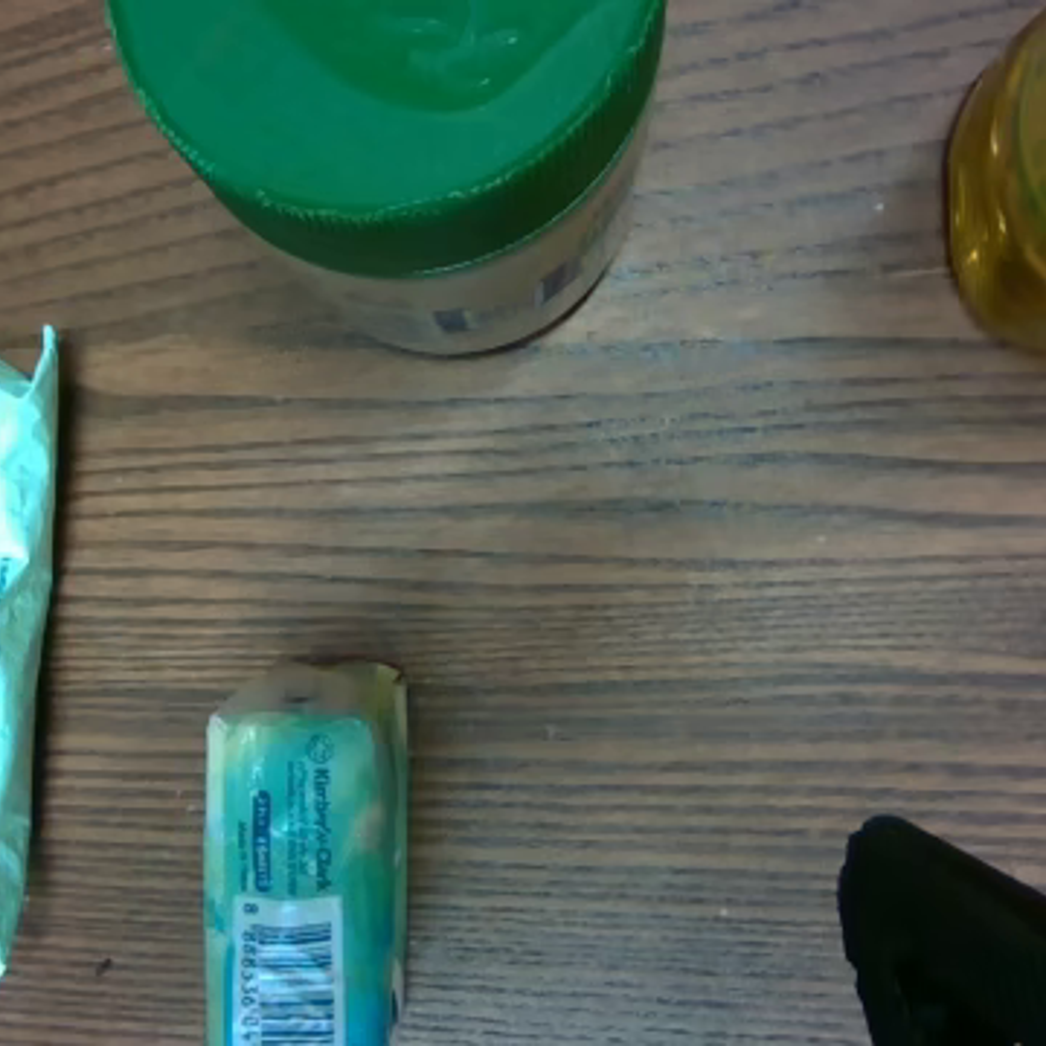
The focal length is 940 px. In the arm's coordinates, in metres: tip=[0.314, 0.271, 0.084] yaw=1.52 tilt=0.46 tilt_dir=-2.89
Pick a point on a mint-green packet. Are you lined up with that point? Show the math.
Mint-green packet: pixel (306, 736)
Spot straight below the gripper: (462, 702)
Gap right in the image ≈ -0.019 m
Gap up in the image ≈ 0.003 m
Image right, in the arm's axes = (cos(yaw), sin(yaw)) = (cos(1.52), sin(1.52)) = (0.051, 0.999)
Image up, in the arm's axes = (-sin(yaw), cos(yaw)) = (-0.999, 0.051)
Move = gap right × image right + gap up × image up = -0.019 × (0.051, 0.999) + 0.003 × (-0.999, 0.051) = (-0.004, -0.019) m
Target = tip + move = (0.314, 0.271) + (-0.004, -0.019) = (0.310, 0.252) m
Distance to move = √((-0.004)² + (-0.019)²) = 0.019 m
Lined up (within 0.02 m)? 0.019 < 0.02, so yes
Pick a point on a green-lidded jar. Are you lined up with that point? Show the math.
Green-lidded jar: pixel (411, 132)
Spot straight below the gripper: (462, 702)
Gap right in the image ≈ 0.001 m
Gap up in the image ≈ 0.078 m
Image right, in the arm's axes = (cos(yaw), sin(yaw)) = (cos(1.52), sin(1.52)) = (0.051, 0.999)
Image up, in the arm's axes = (-sin(yaw), cos(yaw)) = (-0.999, 0.051)
Move = gap right × image right + gap up × image up = 0.001 × (0.051, 0.999) + 0.078 × (-0.999, 0.051) = (-0.078, 0.005) m
Target = tip + move = (0.314, 0.271) + (-0.078, 0.005) = (0.236, 0.276) m
Distance to move = √((-0.078)² + 0.005²) = 0.078 m
Lined up (within 0.02 m)? 0.078 ≥ 0.02, so no
